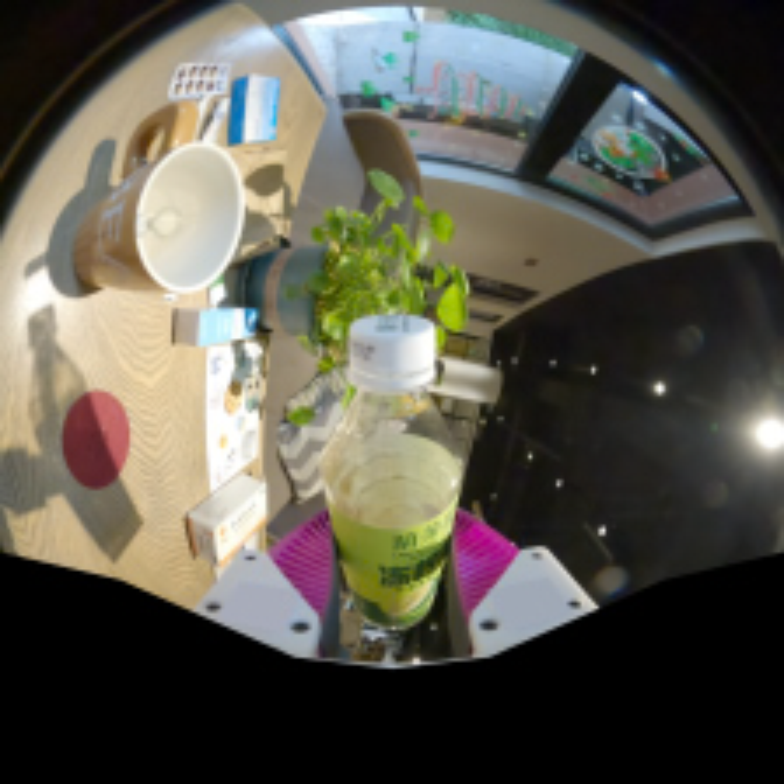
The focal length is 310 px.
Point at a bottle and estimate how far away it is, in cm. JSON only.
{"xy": [393, 470], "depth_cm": 9.2}
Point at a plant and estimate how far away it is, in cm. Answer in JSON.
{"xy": [365, 271], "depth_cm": 33.4}
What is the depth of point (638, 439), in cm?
202.1
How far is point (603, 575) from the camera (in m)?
2.047
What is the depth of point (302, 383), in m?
1.247
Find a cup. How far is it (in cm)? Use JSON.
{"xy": [176, 218], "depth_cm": 14.7}
